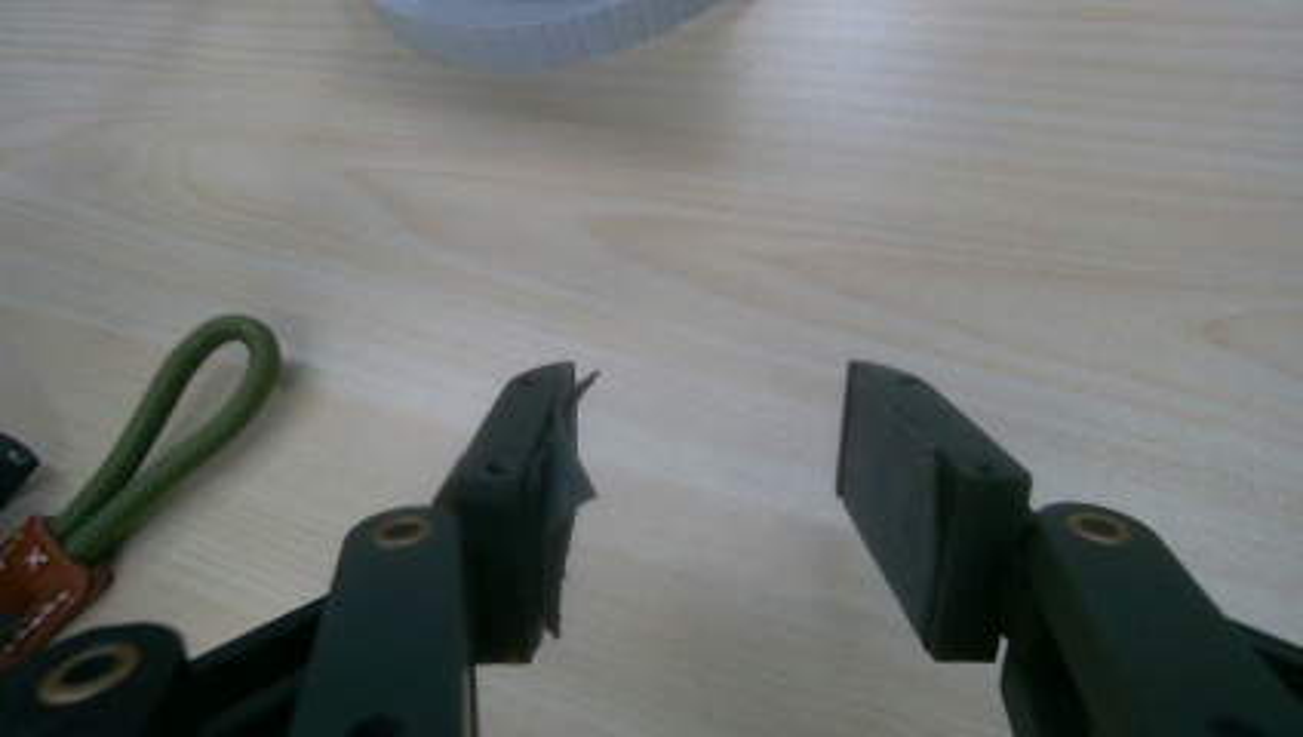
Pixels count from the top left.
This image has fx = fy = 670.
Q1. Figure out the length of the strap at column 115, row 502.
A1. roughly 6.9 cm

